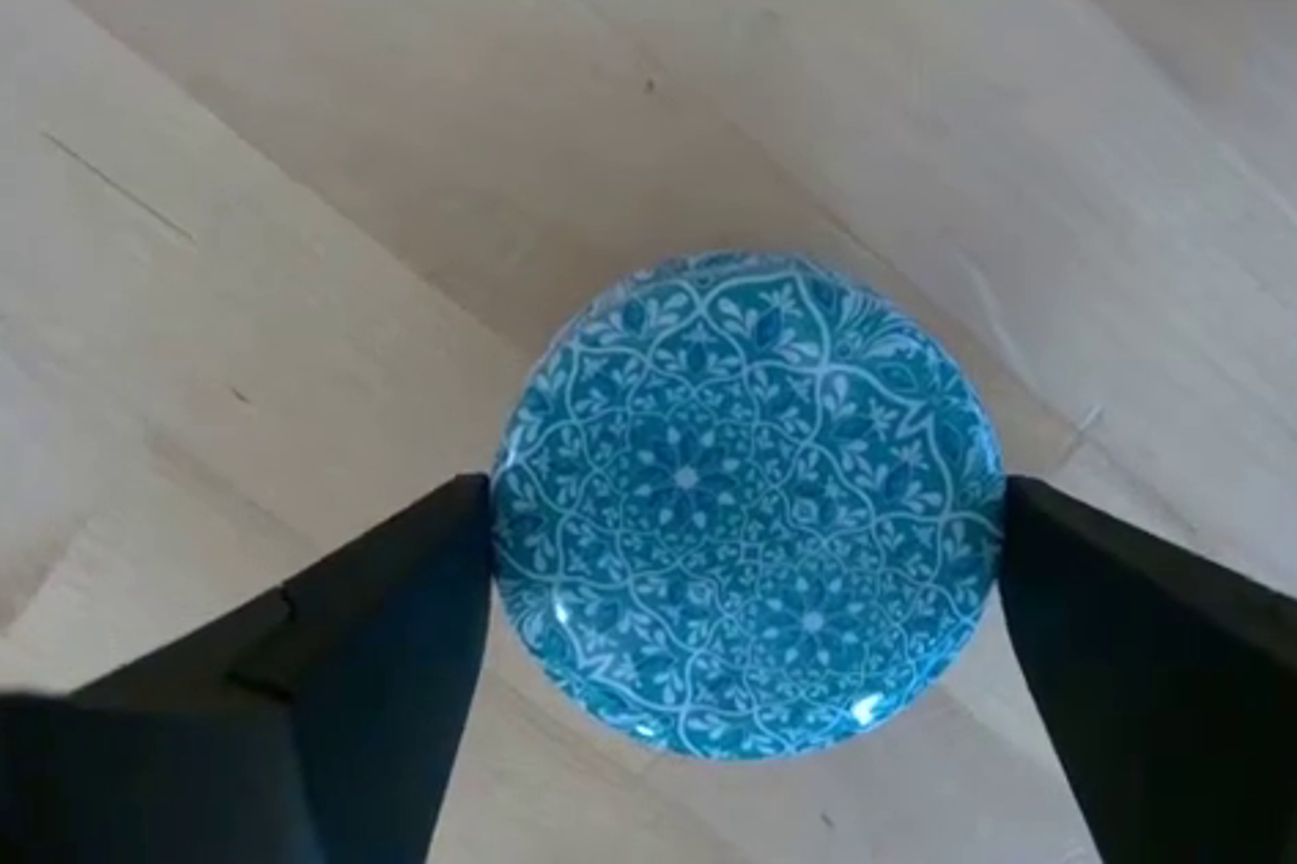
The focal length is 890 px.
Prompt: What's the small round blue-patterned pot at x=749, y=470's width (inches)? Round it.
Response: 2 inches, roughly.

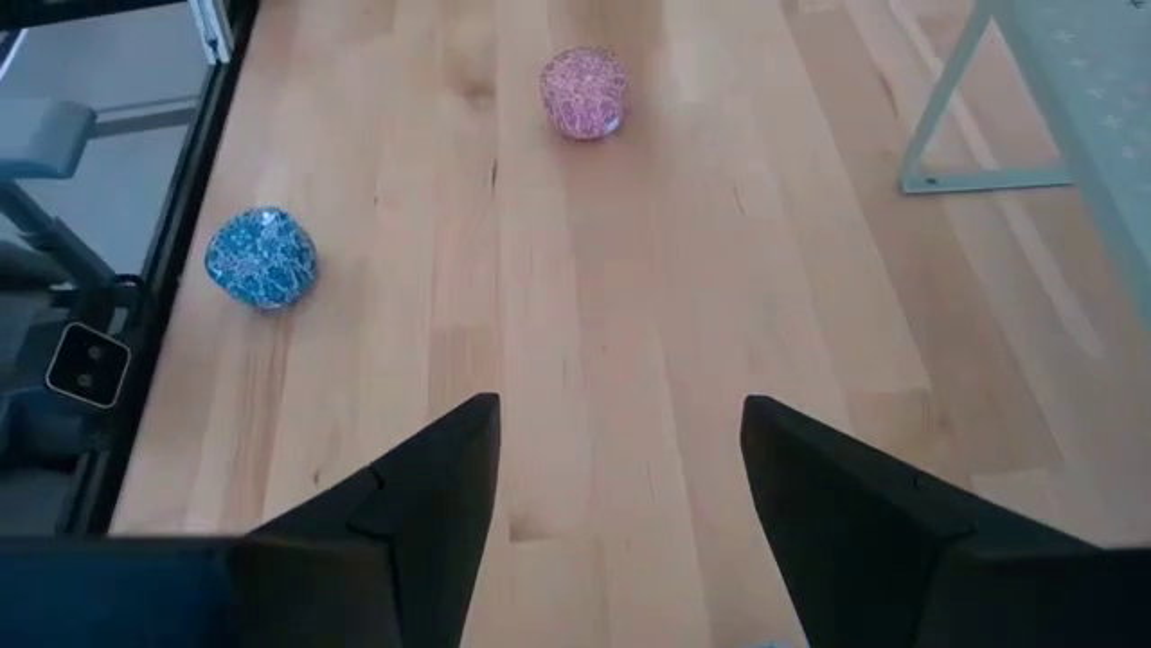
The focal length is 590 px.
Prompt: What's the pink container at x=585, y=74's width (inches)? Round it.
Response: 2 inches, roughly.

